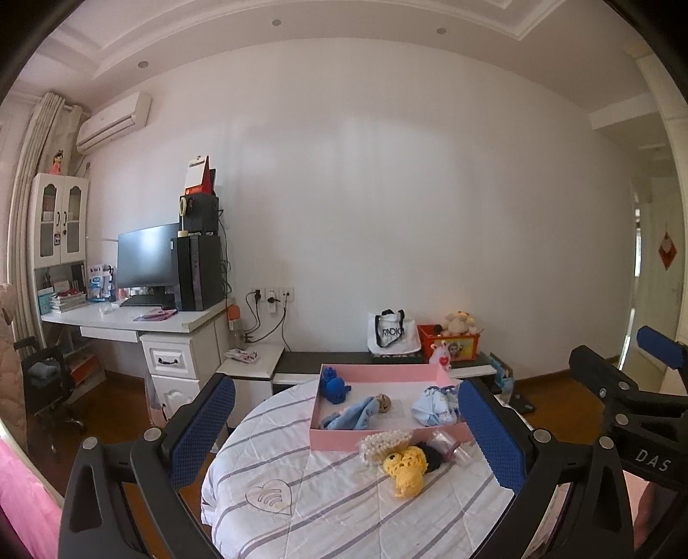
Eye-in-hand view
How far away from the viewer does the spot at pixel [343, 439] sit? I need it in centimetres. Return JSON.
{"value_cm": 39.5}
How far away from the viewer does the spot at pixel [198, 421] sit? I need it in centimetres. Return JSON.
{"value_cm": 7.5}
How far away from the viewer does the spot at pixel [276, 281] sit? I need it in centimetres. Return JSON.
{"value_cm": 152.8}
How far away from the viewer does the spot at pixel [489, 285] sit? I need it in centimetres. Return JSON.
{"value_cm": 157.6}
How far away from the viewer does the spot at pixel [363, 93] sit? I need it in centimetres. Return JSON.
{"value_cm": 130.6}
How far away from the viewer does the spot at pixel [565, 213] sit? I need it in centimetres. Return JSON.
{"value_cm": 147.2}
